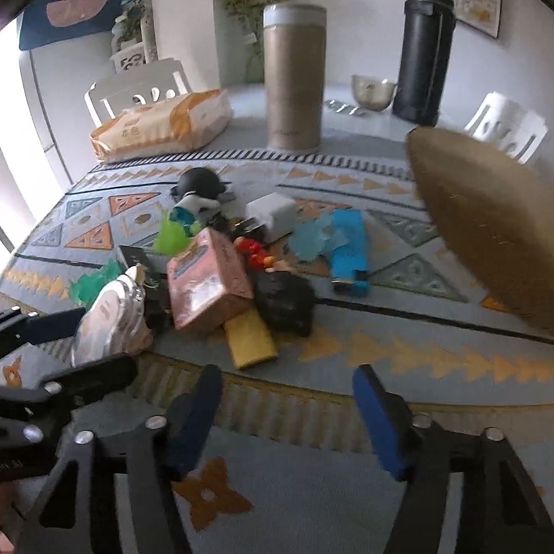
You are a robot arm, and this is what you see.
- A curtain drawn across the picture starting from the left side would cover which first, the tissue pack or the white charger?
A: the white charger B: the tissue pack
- B
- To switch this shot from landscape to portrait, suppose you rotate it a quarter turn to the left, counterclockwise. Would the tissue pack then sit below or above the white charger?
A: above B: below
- B
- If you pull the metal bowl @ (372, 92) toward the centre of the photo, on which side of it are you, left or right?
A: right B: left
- B
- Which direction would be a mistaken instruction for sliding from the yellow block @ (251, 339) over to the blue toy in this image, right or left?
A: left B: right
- A
